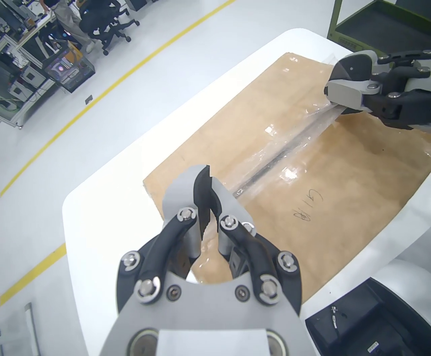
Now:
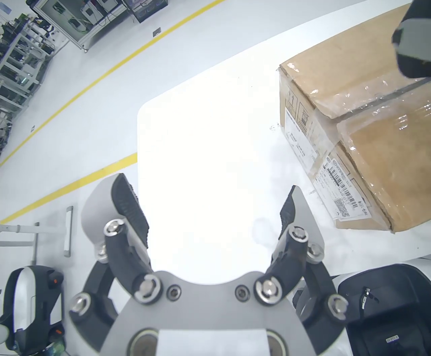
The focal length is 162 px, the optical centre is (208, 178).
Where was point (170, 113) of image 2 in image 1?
[92, 203]
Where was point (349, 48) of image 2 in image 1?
[191, 157]
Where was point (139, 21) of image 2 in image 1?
[70, 91]
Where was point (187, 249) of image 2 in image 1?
hidden
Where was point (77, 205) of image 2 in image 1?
[35, 300]
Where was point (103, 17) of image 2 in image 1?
[33, 93]
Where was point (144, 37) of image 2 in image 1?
[78, 106]
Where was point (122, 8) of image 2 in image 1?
[51, 82]
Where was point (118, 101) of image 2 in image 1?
[59, 174]
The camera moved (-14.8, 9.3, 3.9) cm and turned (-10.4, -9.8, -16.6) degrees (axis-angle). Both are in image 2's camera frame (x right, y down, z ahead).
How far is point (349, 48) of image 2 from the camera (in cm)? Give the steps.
In image 1: (191, 157)
Lens distortion: too large to triangulate
Depth by eye ≈ 18.2 cm
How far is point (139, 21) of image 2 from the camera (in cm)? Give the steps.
In image 1: (70, 91)
Lens distortion: too large to triangulate
Depth by eye ≈ 202.1 cm
